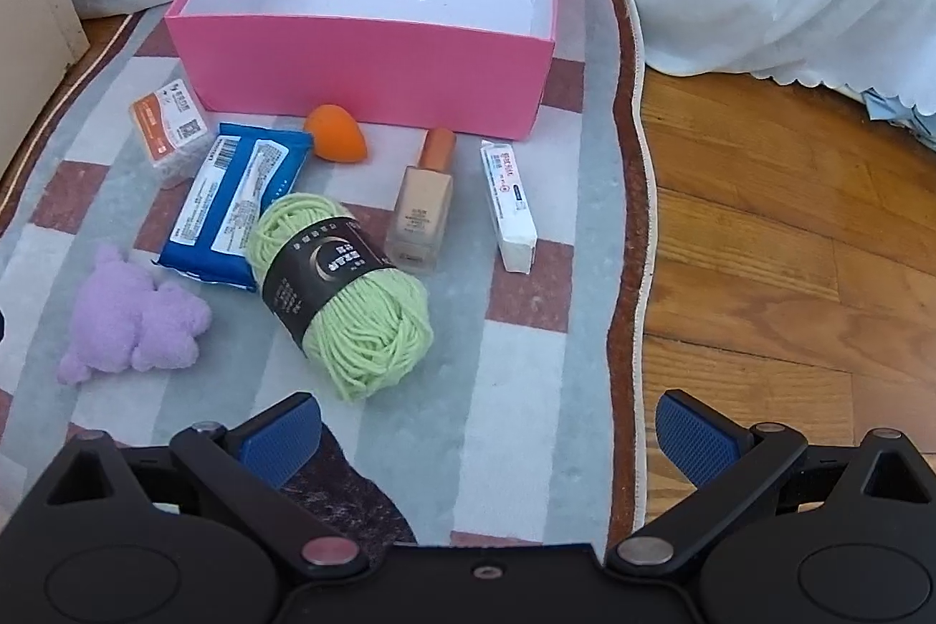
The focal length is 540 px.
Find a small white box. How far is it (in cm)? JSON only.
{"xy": [507, 191], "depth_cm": 35.8}
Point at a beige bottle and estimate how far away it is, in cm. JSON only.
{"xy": [415, 234], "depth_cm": 34.4}
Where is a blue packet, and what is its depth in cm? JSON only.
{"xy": [251, 166], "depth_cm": 34.7}
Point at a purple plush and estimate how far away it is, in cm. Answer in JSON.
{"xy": [125, 321], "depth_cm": 29.0}
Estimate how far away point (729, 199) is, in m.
0.448
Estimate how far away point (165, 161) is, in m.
0.346
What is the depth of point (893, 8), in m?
0.409
